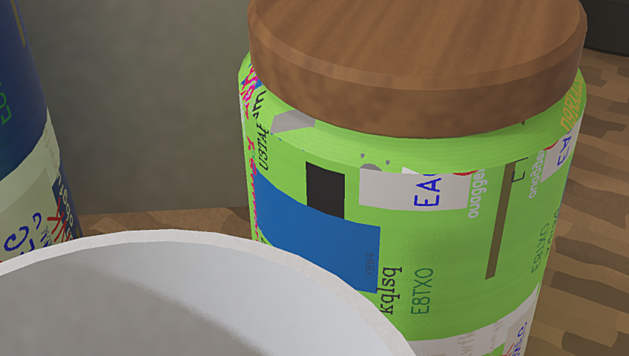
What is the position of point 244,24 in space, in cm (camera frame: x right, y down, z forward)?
(-2.4, -5.2, 24.8)

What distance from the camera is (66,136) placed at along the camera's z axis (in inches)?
10.62

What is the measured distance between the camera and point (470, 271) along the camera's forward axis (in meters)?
0.17

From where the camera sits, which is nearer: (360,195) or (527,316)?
(360,195)

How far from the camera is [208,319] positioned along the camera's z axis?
0.13 metres

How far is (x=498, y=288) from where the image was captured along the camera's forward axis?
0.18 metres

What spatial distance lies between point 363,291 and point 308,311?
0.06 meters

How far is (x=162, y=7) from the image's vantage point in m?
0.24

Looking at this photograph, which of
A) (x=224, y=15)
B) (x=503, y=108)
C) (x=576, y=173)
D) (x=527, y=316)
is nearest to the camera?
(x=503, y=108)

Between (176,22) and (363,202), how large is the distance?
119mm

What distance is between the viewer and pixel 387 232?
162mm

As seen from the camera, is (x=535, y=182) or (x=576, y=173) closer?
(x=535, y=182)

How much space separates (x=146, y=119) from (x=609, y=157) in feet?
0.65

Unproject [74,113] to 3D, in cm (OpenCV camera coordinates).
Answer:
(-8.7, -2.3, 26.4)

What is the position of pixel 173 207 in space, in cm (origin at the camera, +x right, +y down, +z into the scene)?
(-5.6, 1.2, 29.4)

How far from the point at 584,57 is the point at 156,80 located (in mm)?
241

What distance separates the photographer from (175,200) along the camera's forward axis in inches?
11.48

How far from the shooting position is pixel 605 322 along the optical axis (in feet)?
0.80

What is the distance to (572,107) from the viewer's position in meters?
0.17

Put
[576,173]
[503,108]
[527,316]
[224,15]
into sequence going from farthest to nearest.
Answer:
[576,173]
[224,15]
[527,316]
[503,108]

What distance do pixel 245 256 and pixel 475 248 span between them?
0.218 feet

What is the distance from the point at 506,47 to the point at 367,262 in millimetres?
57
